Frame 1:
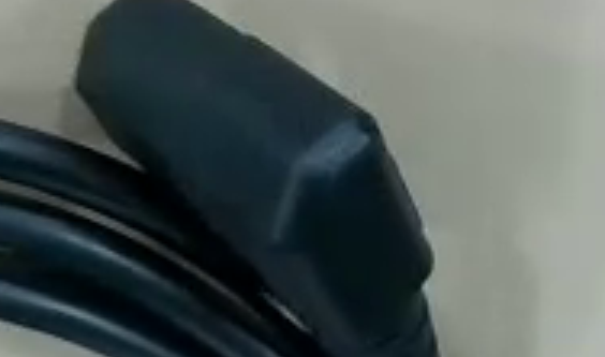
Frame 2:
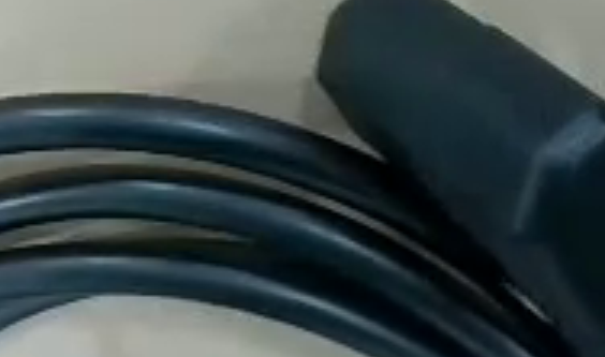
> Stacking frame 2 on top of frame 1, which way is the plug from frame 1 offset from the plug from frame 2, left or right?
left
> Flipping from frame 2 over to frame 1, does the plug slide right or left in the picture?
left
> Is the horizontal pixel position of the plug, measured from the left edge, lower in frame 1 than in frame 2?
yes
